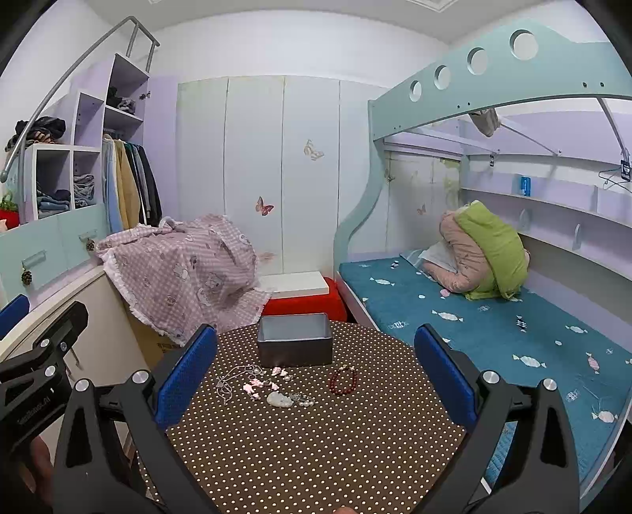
The vector from the round brown polka-dot table at column 316, row 443 to the pink checked cloth at column 186, row 273 has a length of 82.7 centimetres.
Of the grey open box at column 294, row 344 and the teal mattress at column 494, row 328, the more remote from the camera is the teal mattress.
The z-distance from the camera to the pink checked cloth at column 186, row 273 is 88.3 centimetres.
The pale stone pendant at column 279, row 399 has a depth from the camera of 35.4 centimetres.
Of the pair the round brown polka-dot table at column 316, row 443 and the surface at column 318, row 65, the one farther out is the surface at column 318, row 65.
In this image, the depth of the surface at column 240, row 102 is roughly 135.7 centimetres.
The Euclidean distance from the teal mattress at column 494, row 328 to the pale stone pendant at column 279, row 399 measures 106.7 centimetres.
Given the surface at column 338, row 55 and the surface at column 428, row 420, the farther one from the lens is the surface at column 338, row 55.
